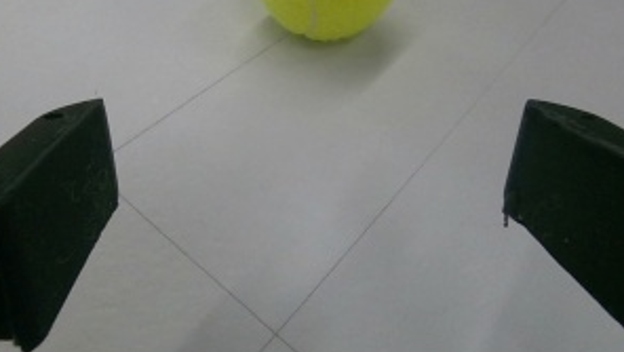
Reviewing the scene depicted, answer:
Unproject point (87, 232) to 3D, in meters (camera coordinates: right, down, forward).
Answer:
(-0.042, 0.011, 0.083)

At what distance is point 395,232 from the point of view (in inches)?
5.85

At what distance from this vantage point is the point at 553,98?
0.200m

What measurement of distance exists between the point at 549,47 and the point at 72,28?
9.01 inches

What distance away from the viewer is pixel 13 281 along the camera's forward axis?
2.49 inches

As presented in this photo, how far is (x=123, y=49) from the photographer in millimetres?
199

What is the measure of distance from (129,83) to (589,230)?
0.168 metres

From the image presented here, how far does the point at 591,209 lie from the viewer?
0.077 meters

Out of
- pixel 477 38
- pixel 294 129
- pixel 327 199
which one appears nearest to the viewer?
pixel 327 199

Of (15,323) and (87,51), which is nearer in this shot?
(15,323)

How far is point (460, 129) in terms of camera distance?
0.599 feet

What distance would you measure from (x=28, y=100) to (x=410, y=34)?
172 millimetres

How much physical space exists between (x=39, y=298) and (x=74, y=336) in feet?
0.191

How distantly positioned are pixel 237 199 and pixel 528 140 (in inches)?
3.59

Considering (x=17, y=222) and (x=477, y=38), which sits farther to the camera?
(x=477, y=38)

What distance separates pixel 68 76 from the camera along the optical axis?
0.183 m

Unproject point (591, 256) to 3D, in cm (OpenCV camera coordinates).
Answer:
(4.5, 1.3, 7.8)

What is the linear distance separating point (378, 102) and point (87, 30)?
0.458 ft

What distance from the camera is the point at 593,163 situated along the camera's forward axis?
0.077 metres

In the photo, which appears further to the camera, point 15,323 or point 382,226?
point 382,226

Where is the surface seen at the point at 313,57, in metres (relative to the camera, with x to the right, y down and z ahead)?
(0.000, -0.054, 0.206)

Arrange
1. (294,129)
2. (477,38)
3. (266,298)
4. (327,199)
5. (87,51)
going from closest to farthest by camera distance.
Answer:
(266,298) → (327,199) → (294,129) → (87,51) → (477,38)

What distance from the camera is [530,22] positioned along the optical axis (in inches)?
9.44
